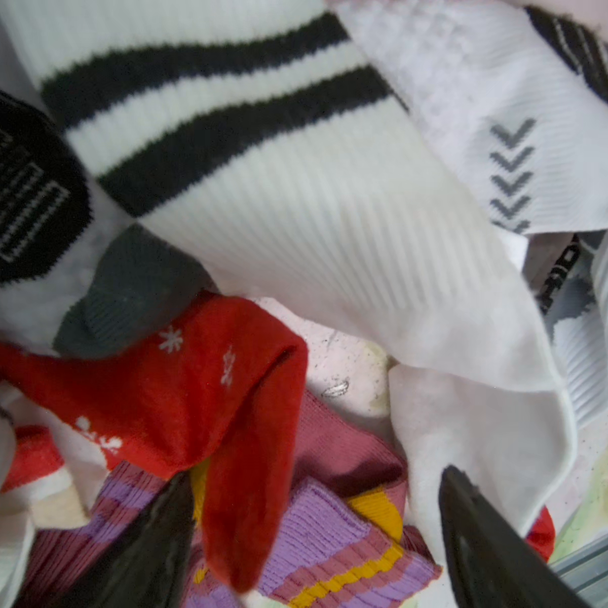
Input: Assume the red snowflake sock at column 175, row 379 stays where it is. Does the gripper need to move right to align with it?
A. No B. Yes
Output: A
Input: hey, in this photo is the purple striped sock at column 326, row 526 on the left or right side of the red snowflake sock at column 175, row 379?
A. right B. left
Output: A
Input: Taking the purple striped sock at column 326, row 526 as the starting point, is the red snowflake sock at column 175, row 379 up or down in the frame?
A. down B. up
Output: B
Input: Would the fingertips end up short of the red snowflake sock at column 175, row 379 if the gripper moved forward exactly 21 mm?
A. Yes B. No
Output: A
